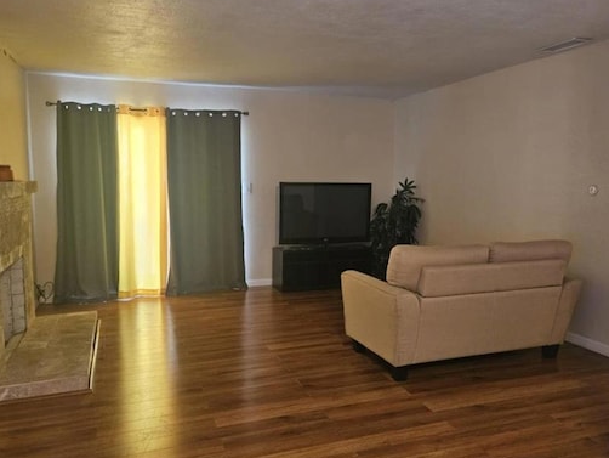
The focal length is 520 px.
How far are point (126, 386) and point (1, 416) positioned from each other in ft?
2.28

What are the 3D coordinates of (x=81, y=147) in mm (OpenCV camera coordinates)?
(-2400, -878, 5723)

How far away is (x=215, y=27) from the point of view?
368cm

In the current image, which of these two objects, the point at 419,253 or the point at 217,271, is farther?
the point at 217,271

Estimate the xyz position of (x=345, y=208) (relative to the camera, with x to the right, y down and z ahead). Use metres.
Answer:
(0.53, -0.27, 6.66)

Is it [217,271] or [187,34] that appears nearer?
[187,34]

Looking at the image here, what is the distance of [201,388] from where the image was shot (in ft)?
11.1

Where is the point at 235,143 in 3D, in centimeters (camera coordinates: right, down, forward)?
(-81, -101, 624)

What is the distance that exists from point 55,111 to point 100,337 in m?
2.66

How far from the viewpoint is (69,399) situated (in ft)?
10.7

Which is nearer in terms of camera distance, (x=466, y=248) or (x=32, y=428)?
(x=32, y=428)

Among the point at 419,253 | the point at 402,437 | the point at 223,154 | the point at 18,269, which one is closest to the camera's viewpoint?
the point at 402,437

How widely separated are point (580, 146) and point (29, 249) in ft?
15.3

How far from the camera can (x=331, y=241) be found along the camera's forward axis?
262 inches

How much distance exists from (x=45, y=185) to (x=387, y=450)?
4785 millimetres

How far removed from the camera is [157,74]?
18.0 ft

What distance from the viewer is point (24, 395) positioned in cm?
328

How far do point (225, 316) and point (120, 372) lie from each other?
1.57 m

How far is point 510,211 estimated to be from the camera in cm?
489

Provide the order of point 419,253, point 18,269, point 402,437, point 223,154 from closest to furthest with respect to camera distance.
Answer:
point 402,437 < point 419,253 < point 18,269 < point 223,154

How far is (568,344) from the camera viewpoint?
423 centimetres

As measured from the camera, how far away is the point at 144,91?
5.99m

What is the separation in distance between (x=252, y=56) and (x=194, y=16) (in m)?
1.19
